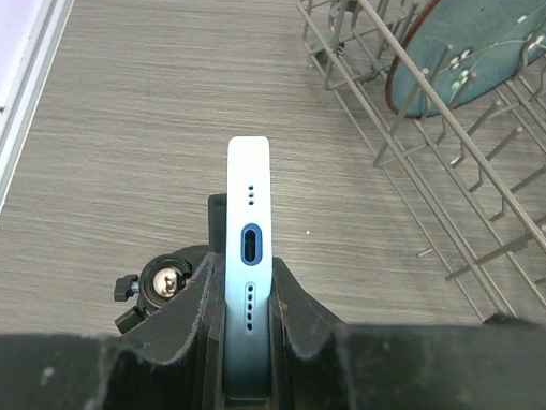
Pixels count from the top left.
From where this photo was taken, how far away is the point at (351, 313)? Approximately 14.1 inches.
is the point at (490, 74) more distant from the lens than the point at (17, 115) no
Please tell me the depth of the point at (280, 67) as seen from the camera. I'd estimate 17.8 inches.
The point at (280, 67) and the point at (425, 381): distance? ~17.7 inches
